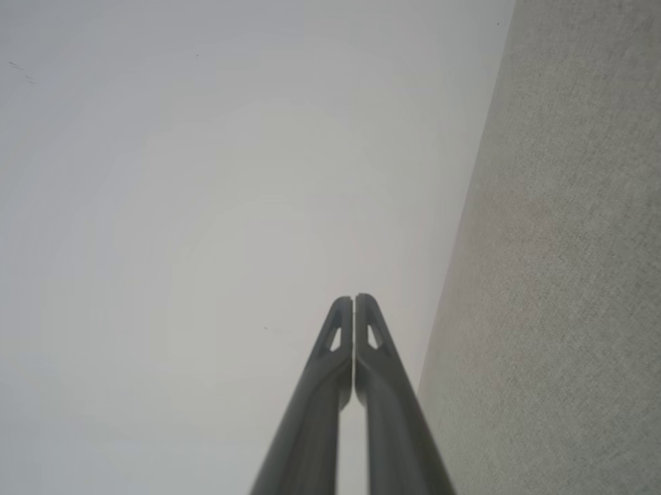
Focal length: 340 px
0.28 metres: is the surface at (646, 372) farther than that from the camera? No.
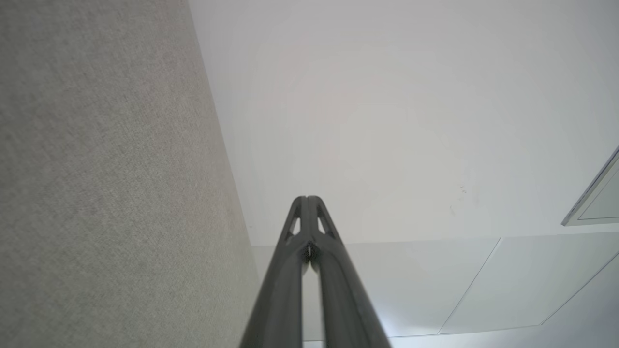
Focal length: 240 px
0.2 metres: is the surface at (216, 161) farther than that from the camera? Yes.
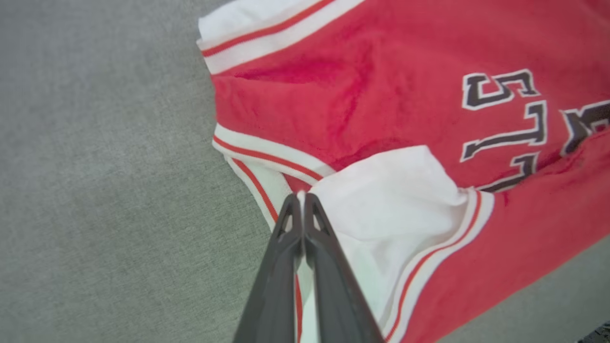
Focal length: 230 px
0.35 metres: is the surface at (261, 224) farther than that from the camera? No.
